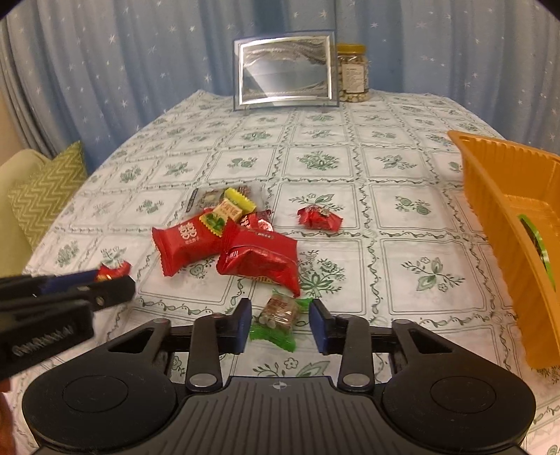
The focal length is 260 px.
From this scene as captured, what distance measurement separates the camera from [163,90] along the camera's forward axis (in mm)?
703

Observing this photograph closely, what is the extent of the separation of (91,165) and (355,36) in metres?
1.151

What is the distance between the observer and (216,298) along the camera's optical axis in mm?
191

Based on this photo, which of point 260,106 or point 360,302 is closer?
point 360,302

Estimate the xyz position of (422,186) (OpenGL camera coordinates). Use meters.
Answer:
(0.162, 0.063, -0.259)

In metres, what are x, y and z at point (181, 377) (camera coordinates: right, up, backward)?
(-0.063, -0.086, -0.144)

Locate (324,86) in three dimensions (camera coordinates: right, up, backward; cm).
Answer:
(8.8, 30.2, -43.9)

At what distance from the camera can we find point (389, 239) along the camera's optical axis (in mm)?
210

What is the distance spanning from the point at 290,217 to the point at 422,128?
1.034ft

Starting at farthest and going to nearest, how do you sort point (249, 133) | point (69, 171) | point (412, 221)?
point (69, 171)
point (249, 133)
point (412, 221)

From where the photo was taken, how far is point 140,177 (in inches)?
14.11

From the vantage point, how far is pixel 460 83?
1.869 feet

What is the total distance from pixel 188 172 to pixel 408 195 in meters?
0.283

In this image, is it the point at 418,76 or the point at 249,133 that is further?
the point at 418,76

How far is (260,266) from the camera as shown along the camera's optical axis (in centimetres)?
17.9

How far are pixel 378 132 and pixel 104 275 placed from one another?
1.302 feet

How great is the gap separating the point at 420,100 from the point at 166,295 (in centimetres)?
66.4

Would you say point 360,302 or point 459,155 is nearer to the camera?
point 360,302

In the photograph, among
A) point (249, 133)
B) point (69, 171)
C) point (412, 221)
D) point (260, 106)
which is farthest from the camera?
point (69, 171)

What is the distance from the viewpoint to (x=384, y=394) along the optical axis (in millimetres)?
50

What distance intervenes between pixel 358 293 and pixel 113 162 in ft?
1.603

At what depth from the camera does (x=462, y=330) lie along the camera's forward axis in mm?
141

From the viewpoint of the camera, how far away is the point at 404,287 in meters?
0.175
